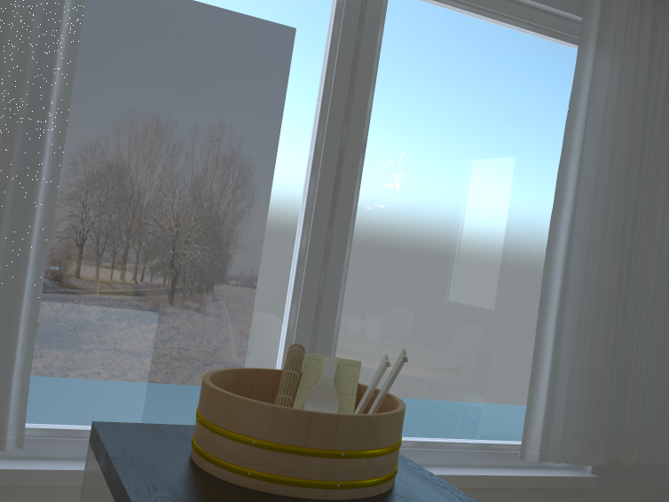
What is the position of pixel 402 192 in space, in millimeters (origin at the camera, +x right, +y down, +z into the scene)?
(267, -232, 3070)

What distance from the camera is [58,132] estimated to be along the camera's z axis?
243cm

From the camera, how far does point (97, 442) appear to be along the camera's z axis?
1470 mm

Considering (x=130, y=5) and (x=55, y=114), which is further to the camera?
(x=130, y=5)

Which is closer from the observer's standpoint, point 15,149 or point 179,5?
point 15,149

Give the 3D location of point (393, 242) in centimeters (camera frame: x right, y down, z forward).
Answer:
(23, -3, 307)

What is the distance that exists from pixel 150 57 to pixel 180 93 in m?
0.16

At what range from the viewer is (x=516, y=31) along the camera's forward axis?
10.6ft

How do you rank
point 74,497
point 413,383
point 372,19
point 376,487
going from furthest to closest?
point 413,383
point 372,19
point 74,497
point 376,487

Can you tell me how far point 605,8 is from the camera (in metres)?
3.27

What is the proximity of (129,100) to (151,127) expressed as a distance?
0.37 ft

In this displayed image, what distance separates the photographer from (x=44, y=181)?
240 centimetres

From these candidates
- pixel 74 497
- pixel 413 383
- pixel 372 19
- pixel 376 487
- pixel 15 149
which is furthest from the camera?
pixel 413 383

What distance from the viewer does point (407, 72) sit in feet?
9.99

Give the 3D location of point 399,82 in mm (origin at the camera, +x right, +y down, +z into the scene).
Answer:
(255, -656, 3032)

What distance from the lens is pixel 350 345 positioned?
302cm

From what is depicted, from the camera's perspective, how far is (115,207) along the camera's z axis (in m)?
2.63

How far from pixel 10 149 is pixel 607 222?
232 cm

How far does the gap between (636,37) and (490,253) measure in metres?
1.12

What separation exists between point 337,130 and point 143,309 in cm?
95

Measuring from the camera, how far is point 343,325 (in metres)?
3.00

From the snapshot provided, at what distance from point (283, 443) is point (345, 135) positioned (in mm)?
1826

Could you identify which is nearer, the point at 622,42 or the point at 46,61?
the point at 46,61
